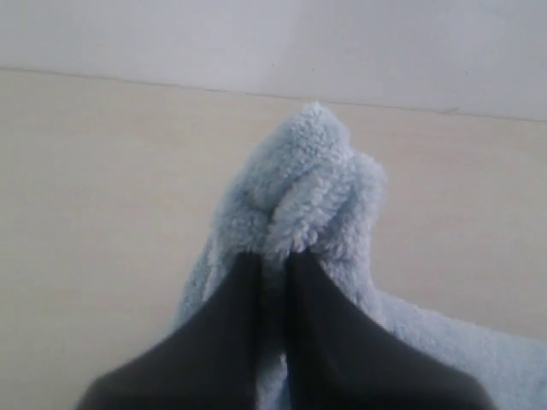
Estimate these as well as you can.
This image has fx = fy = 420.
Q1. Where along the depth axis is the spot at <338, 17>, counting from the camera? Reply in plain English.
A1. Somewhere near 0.503 meters.

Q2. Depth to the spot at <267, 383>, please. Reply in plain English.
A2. Roughly 0.116 meters from the viewpoint.

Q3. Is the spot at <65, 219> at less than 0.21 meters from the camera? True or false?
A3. False.

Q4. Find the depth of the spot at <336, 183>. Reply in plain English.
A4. The camera is 0.118 meters from the spot at <336, 183>.

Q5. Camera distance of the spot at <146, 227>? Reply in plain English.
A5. 0.444 meters.

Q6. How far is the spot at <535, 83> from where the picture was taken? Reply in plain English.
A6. Close to 0.599 meters.

